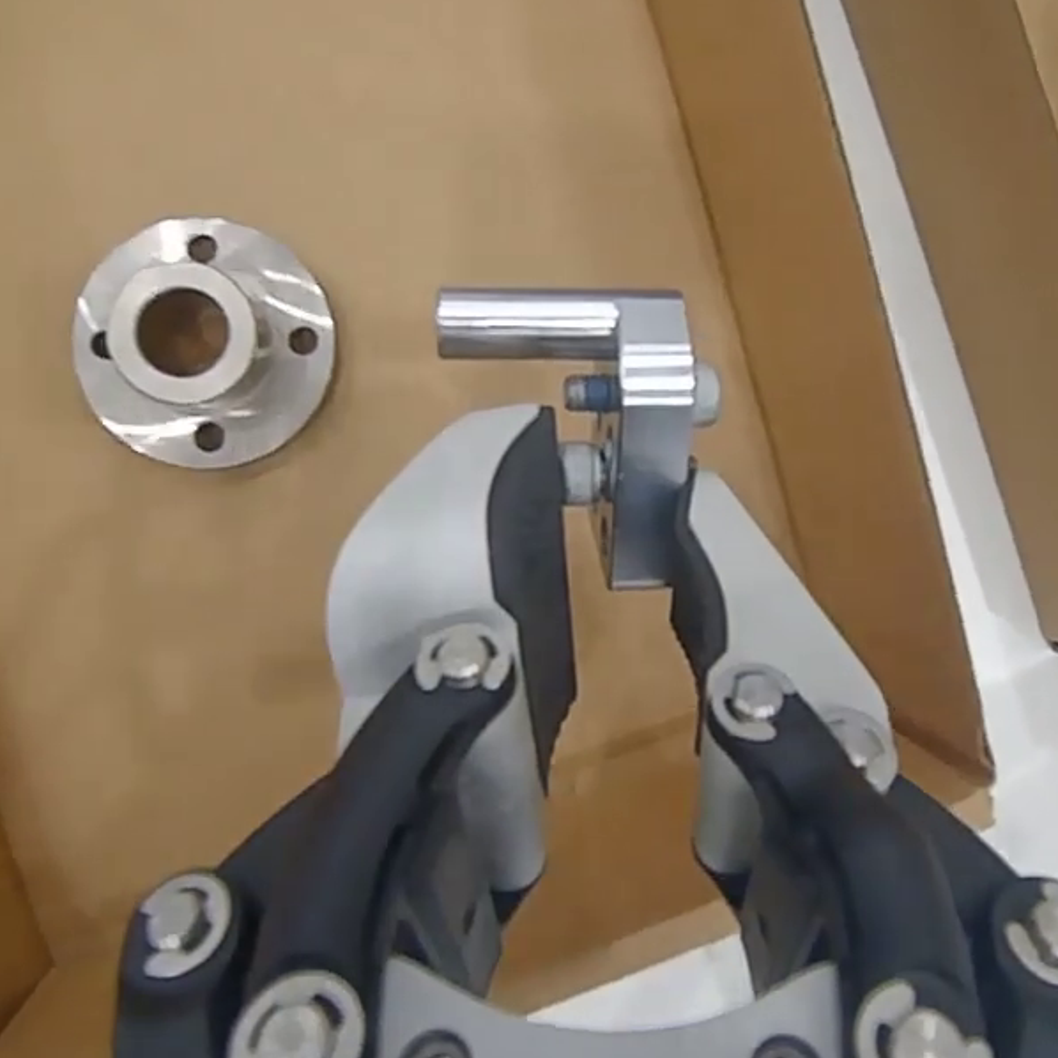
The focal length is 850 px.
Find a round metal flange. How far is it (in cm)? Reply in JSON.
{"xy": [202, 335], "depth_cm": 19.9}
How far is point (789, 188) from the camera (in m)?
0.175
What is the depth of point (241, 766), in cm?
19.9
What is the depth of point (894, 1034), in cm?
6.1
